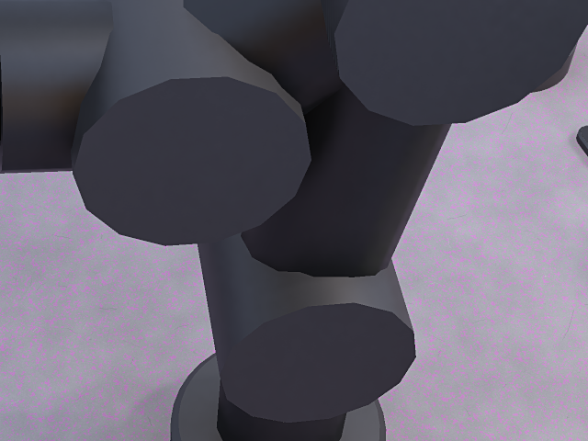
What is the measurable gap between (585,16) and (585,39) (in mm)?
563

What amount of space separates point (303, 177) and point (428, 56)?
0.298ft

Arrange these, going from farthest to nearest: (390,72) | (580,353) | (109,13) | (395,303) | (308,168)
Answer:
(580,353), (395,303), (308,168), (109,13), (390,72)

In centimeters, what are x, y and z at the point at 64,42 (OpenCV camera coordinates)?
(-8.2, -6.4, 43.8)

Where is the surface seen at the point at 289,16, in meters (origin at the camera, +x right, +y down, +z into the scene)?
(-0.001, -0.071, 0.425)

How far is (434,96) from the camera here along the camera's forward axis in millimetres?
427

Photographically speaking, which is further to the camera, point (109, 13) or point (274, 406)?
point (274, 406)

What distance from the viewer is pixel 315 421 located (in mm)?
596

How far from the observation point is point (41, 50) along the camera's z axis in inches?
17.11

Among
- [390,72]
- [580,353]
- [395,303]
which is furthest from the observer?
[580,353]

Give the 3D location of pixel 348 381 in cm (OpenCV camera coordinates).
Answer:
(2.5, 7.2, 54.9)

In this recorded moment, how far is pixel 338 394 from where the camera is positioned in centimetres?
55.6

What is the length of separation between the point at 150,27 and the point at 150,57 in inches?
0.62

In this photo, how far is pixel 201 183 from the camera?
45.7 centimetres

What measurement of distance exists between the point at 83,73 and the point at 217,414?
0.871ft

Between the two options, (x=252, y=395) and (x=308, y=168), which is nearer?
(x=308, y=168)

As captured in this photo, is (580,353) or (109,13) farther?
(580,353)

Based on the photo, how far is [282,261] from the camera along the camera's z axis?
514 millimetres

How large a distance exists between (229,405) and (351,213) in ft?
0.54

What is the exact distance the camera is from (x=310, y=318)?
0.51 m

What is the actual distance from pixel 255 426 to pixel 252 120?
8.37 inches

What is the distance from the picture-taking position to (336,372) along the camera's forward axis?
0.54 meters

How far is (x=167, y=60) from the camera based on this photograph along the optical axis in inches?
16.67
